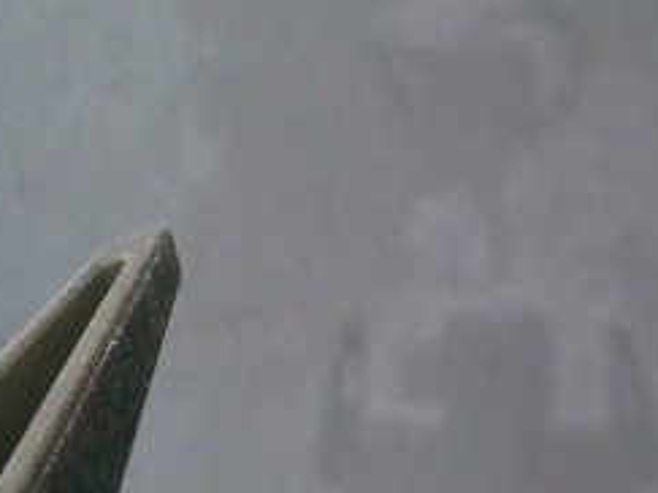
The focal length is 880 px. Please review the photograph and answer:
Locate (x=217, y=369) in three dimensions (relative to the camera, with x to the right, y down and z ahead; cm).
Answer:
(-4.4, 5.1, 36.4)

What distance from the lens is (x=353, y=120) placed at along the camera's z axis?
14.05 inches

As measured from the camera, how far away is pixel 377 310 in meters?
0.354

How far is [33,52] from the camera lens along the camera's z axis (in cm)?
37.7

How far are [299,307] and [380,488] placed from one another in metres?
0.081

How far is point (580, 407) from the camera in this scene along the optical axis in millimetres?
340

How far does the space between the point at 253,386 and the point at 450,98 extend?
14.1 centimetres

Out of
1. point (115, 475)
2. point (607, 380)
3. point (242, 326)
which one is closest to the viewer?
point (115, 475)

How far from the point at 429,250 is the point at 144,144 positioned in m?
0.123

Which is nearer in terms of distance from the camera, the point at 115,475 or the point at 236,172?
the point at 115,475

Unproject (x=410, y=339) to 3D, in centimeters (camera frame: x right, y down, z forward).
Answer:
(3.4, 3.8, 35.2)

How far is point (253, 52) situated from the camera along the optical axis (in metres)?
0.364

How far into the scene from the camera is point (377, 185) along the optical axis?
1.165 feet

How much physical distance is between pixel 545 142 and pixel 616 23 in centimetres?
5.4

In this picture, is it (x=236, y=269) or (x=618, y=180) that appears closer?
(x=618, y=180)

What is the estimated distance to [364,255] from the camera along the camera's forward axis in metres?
0.356

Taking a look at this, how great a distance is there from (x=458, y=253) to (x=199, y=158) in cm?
11.2

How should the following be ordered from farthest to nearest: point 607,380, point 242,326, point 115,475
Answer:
point 242,326, point 607,380, point 115,475

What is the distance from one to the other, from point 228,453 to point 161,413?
1.27 inches

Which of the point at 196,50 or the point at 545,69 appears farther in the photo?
the point at 196,50

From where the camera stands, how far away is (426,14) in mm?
352

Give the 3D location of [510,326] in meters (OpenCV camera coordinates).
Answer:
(0.073, 0.032, 0.345)

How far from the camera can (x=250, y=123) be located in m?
0.363
